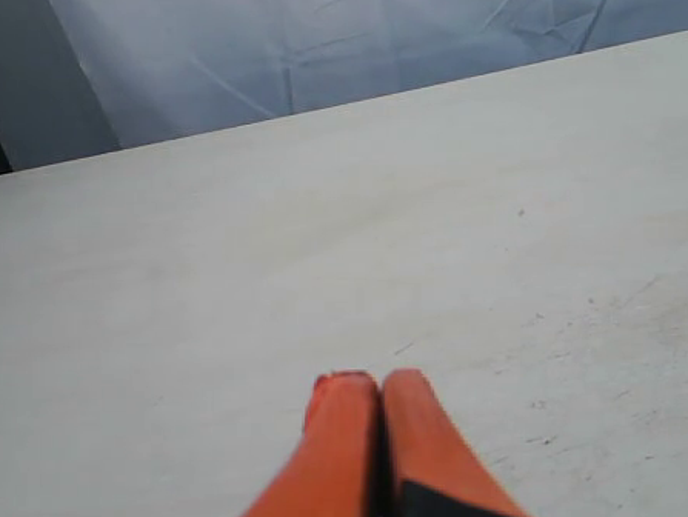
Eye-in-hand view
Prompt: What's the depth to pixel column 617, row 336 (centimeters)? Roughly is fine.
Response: 38

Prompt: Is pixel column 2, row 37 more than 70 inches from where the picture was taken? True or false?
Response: false

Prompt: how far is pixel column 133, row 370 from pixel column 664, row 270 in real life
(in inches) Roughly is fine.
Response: 12

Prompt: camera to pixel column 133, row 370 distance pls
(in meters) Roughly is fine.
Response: 0.46

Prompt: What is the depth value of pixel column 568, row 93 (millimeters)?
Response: 621

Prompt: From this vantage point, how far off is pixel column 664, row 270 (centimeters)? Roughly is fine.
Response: 42

